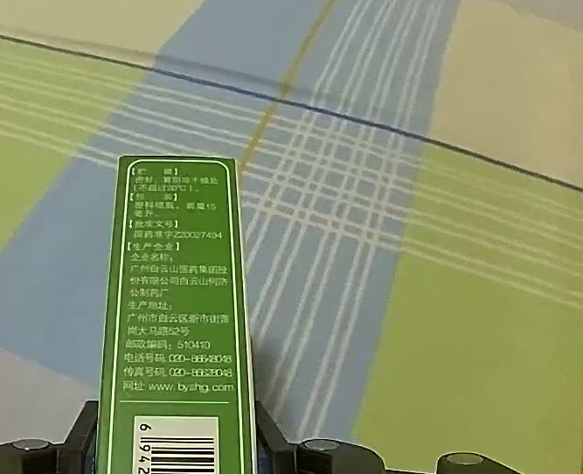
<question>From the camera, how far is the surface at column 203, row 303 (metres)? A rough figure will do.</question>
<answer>The camera is 0.12 metres from the surface at column 203, row 303.</answer>
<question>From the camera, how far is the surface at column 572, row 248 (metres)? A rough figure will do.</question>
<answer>The camera is 0.28 metres from the surface at column 572, row 248.</answer>
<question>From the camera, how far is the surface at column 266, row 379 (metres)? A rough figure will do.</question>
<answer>The camera is 0.22 metres from the surface at column 266, row 379.</answer>
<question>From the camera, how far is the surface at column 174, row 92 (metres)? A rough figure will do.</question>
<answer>The camera is 0.32 metres from the surface at column 174, row 92.</answer>
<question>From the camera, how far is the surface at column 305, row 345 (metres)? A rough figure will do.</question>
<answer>The camera is 0.23 metres from the surface at column 305, row 345.</answer>
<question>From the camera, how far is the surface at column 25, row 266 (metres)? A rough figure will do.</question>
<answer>The camera is 0.24 metres from the surface at column 25, row 266.</answer>
